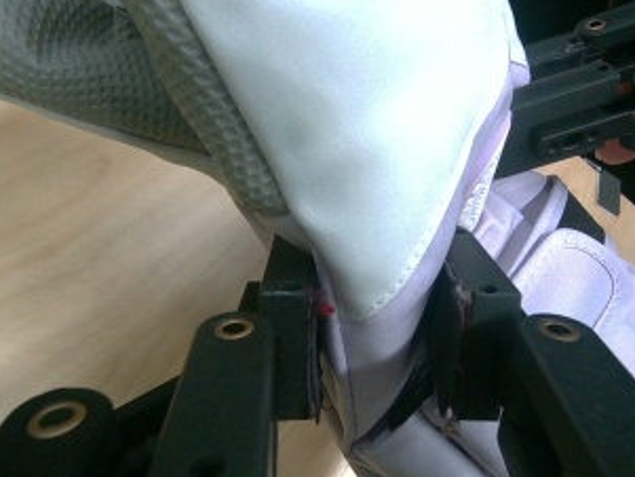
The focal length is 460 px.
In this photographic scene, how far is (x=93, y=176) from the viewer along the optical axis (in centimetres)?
25.2

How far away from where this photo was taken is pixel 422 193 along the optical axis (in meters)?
0.079

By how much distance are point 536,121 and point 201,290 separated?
180mm

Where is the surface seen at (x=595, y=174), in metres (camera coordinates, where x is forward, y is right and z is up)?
(0.393, 0.244, 0.056)

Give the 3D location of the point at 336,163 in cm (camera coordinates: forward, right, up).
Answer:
(7.3, 0.3, 1.2)

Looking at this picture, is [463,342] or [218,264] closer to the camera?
[463,342]

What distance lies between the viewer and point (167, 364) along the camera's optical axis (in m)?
0.219

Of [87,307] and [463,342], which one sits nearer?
[463,342]

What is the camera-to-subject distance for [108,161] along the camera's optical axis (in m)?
0.259

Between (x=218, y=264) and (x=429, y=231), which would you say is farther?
(x=218, y=264)

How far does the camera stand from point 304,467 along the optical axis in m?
0.216

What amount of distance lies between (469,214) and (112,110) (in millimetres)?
76

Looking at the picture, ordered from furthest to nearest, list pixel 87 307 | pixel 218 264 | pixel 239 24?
pixel 218 264, pixel 87 307, pixel 239 24

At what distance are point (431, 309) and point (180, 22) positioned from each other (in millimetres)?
66

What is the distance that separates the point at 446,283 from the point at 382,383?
2.6 cm

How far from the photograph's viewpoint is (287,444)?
21.9 centimetres

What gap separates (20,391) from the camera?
0.642ft

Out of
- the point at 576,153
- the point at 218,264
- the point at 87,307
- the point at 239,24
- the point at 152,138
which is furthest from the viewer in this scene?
the point at 218,264

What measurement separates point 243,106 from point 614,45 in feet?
0.402

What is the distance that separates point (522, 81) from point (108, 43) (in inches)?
4.01

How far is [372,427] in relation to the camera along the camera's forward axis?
0.314 ft

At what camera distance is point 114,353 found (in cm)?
21.4

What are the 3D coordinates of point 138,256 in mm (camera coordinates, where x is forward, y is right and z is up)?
(239, -93, -9)
